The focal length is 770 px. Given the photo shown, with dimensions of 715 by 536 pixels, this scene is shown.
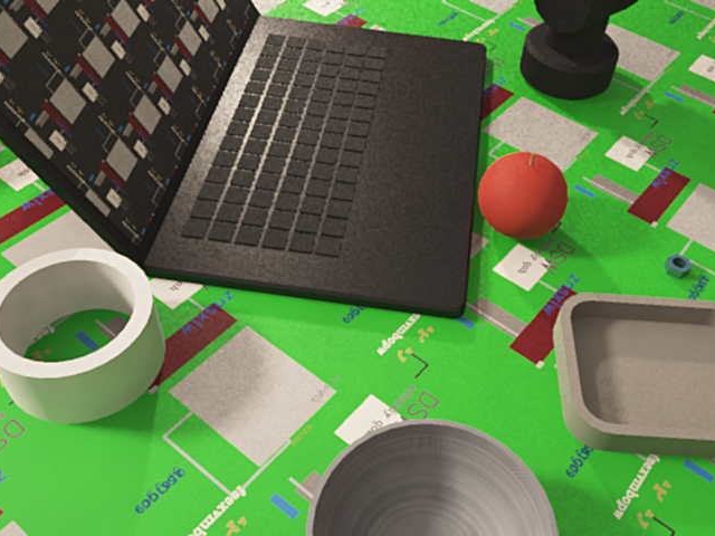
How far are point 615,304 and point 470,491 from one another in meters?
0.170

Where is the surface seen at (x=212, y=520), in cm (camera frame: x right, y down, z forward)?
(-7.8, 13.7, 41.9)

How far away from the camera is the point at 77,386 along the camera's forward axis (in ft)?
1.415

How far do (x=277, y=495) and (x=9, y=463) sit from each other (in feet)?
0.495

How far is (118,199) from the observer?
517 millimetres

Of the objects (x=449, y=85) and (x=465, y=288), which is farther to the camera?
(x=449, y=85)

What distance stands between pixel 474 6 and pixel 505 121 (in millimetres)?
191

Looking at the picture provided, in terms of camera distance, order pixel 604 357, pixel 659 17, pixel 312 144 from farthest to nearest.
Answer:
pixel 659 17 → pixel 312 144 → pixel 604 357

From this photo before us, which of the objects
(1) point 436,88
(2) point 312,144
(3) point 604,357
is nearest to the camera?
(3) point 604,357

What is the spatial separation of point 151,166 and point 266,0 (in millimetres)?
306

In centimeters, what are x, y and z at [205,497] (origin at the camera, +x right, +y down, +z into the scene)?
(-8.4, 12.7, 42.8)

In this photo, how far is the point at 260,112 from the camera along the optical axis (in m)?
0.637

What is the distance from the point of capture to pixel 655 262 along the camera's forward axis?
1.818 feet

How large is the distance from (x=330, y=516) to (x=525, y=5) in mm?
596

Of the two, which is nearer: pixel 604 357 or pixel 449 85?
pixel 604 357

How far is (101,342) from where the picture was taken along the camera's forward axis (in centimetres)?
49.6

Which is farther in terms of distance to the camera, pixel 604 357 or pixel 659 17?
pixel 659 17

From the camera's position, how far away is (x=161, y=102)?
57.8 cm

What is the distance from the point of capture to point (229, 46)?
26.68 inches

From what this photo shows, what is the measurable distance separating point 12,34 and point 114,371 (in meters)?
0.212

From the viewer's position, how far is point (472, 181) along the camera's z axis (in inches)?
23.21

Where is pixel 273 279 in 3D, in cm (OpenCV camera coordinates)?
(-5.6, 0.8, 51.8)

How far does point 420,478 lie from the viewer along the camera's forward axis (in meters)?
0.424
